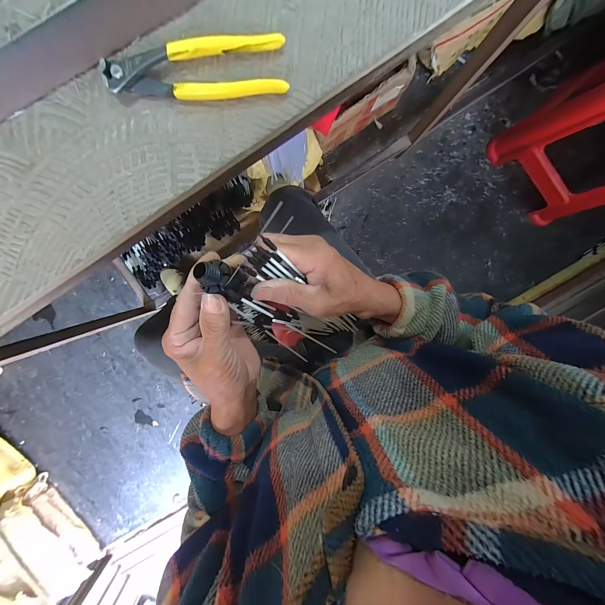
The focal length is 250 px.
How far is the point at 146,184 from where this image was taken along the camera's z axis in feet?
0.84

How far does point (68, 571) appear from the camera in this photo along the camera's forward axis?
3.743 feet

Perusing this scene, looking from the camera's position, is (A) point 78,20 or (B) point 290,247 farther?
(A) point 78,20

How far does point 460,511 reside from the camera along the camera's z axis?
0.12m

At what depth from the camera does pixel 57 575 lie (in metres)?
1.11

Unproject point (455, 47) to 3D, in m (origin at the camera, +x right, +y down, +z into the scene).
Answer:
(0.557, -0.927, 0.925)

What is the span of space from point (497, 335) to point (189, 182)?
34.0 centimetres

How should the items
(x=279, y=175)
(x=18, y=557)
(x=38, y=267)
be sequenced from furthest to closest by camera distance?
(x=18, y=557) → (x=279, y=175) → (x=38, y=267)

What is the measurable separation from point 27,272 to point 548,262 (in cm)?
169.9

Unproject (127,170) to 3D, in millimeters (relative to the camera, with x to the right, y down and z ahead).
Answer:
(-174, -131, 253)

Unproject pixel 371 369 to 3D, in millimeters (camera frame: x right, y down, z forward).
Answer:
(69, 66, 253)

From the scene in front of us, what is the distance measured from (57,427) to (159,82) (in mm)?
1642

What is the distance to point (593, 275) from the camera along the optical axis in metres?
1.14

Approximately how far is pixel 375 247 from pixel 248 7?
0.91 m

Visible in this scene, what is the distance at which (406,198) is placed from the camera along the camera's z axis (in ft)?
3.44

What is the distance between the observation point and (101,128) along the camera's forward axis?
24.7cm

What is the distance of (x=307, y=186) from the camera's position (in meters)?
0.96

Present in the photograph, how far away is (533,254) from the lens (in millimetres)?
1174

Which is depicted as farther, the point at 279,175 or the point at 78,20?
the point at 279,175

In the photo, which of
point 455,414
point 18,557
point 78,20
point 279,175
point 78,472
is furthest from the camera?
point 78,472

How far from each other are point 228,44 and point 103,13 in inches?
4.24

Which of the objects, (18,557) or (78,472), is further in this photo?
(78,472)

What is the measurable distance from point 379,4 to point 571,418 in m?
0.36
